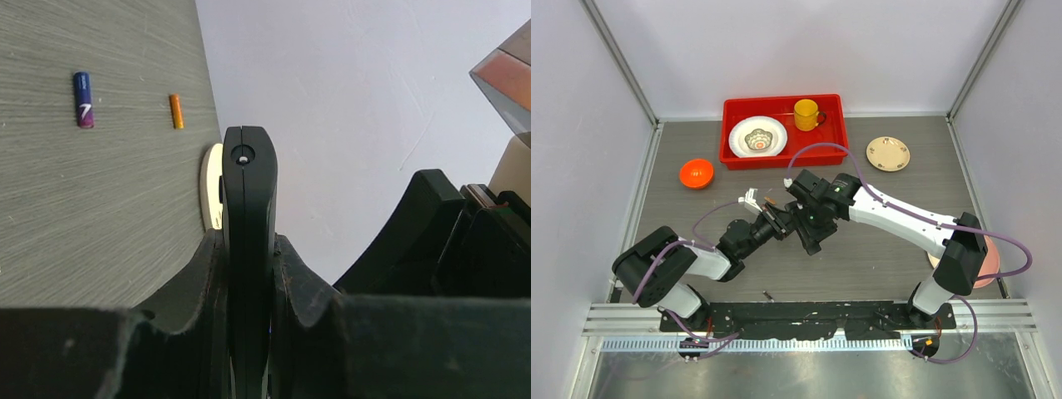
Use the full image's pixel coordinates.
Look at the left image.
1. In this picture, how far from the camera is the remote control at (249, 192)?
8.9 cm
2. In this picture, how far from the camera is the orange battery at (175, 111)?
48.7 cm
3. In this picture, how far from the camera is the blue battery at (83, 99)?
29.5 cm
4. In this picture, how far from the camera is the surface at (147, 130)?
41.1 cm
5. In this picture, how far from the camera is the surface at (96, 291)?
28.9 cm
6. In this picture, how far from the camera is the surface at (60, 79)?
28.3 cm
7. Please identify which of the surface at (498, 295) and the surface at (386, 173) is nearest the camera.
the surface at (498, 295)
